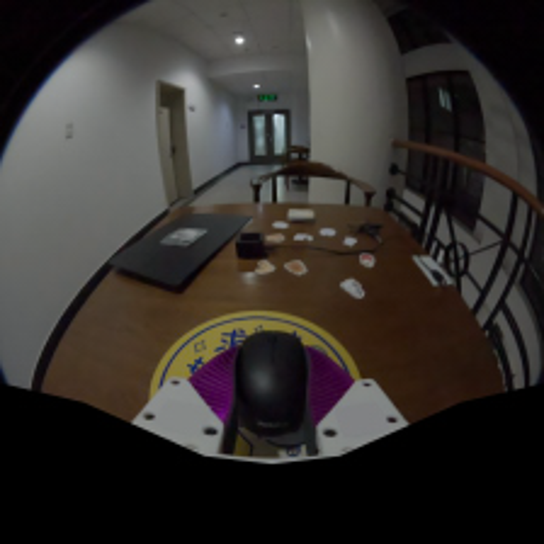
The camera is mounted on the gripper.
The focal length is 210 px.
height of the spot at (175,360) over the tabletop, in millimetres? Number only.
0

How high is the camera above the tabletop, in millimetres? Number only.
203

